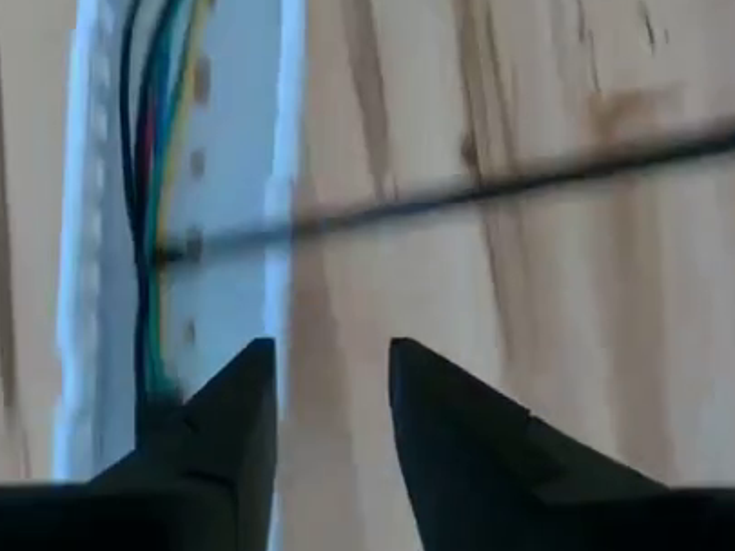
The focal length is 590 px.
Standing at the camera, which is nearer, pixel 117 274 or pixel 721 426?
pixel 117 274

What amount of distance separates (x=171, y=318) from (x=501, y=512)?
0.406 feet

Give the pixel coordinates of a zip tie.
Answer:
(534, 178)

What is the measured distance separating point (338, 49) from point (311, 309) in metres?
0.079

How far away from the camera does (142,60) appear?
16.5 centimetres

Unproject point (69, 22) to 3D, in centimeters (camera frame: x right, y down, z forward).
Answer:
(-8.7, -7.4, 16.1)

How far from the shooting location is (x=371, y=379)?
0.591 ft

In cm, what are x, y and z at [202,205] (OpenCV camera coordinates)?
(-4.9, -2.1, 16.9)

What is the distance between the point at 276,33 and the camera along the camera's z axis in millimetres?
174

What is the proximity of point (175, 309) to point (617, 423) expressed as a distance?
14.3 centimetres

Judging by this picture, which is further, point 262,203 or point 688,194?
point 688,194

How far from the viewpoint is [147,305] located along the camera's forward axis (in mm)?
165

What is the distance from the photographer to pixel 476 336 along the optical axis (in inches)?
7.38

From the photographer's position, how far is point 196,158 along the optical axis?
0.554 ft

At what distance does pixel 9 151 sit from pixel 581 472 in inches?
6.52

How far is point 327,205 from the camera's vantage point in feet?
0.582

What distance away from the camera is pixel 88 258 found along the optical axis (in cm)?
16.1
